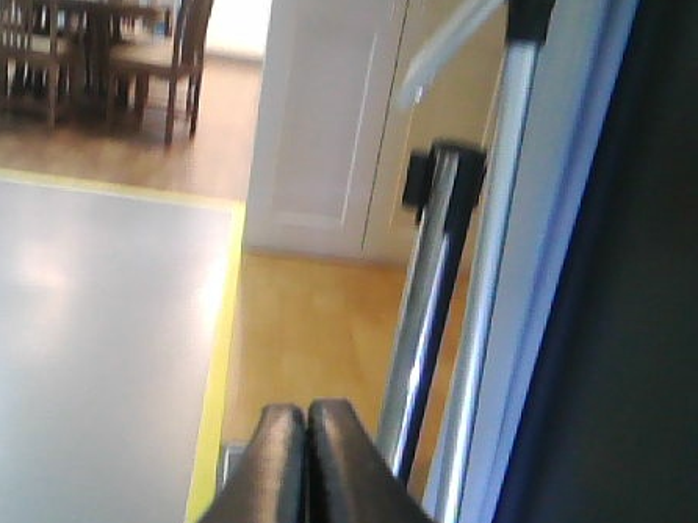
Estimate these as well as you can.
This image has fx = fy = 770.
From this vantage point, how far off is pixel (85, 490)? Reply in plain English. Roughly 1.47 meters from the viewpoint.
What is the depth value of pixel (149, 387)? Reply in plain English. I'd say 1.84 meters.
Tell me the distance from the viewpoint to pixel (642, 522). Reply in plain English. Maybe 0.84 meters.
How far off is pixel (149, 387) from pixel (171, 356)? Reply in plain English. approx 0.18 meters
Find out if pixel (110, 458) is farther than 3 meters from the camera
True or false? False
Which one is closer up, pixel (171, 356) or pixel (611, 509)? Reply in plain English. Pixel (611, 509) is closest.
